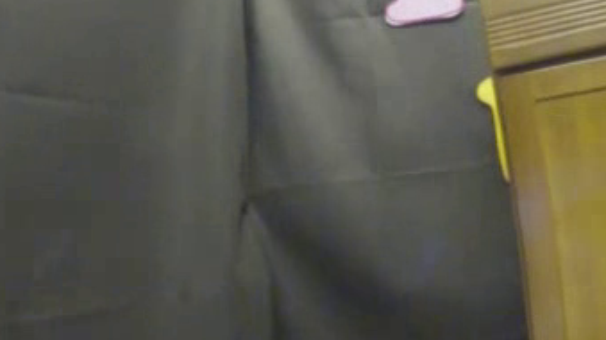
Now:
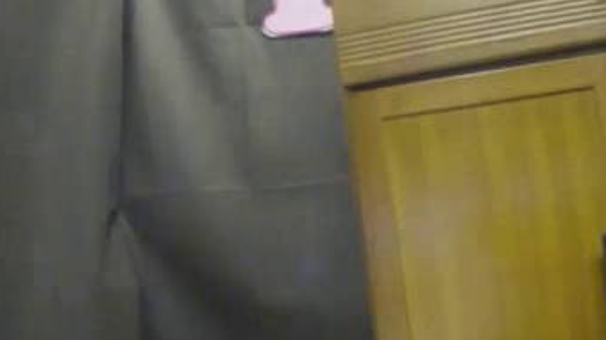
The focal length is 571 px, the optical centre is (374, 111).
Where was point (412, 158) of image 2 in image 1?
[565, 139]
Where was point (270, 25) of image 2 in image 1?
[392, 15]
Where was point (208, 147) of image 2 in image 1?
[338, 138]
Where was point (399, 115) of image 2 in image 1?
[551, 97]
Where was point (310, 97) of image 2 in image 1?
[437, 84]
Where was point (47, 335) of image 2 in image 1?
[177, 328]
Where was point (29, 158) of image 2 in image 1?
[158, 154]
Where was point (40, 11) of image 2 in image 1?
[160, 10]
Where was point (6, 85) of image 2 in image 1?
[131, 83]
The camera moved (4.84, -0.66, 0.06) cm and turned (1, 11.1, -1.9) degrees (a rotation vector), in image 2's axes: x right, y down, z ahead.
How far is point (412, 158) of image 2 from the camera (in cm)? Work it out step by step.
Same point in image 1: (565, 139)
Lens distortion: too large to triangulate
Depth ≈ 62.9 cm
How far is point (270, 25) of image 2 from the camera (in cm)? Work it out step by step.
Same point in image 1: (392, 15)
Lens distortion: too large to triangulate
Depth ≈ 147.7 cm
